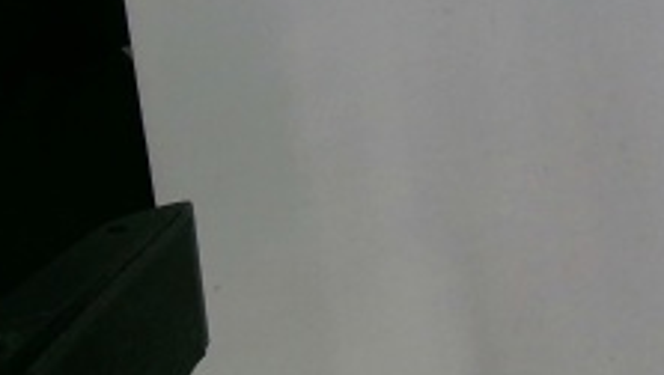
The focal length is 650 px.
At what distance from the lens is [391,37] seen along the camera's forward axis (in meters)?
0.285

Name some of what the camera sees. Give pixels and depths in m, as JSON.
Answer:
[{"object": "bare white sheet", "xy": [480, 132], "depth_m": 0.274}]

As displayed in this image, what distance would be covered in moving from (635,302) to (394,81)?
0.460 feet

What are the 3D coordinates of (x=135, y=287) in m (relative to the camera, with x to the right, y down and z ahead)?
(-0.023, 0.012, 0.081)

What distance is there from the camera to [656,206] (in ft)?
0.850

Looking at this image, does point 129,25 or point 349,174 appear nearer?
point 349,174

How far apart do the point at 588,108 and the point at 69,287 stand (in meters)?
0.240

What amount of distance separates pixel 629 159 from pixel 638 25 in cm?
6.0

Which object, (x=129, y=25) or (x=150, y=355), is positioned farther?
(x=129, y=25)

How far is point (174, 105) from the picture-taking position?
0.296m

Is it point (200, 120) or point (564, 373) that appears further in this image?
point (200, 120)

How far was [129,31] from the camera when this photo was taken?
30.4 cm

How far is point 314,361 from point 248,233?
61 millimetres

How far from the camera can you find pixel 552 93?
0.271 m

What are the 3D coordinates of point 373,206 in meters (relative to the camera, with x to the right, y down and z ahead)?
(0.019, 0.008, 0.278)

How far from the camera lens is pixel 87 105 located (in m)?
0.445

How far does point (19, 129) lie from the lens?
42.2 cm

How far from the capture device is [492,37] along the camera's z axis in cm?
27.8
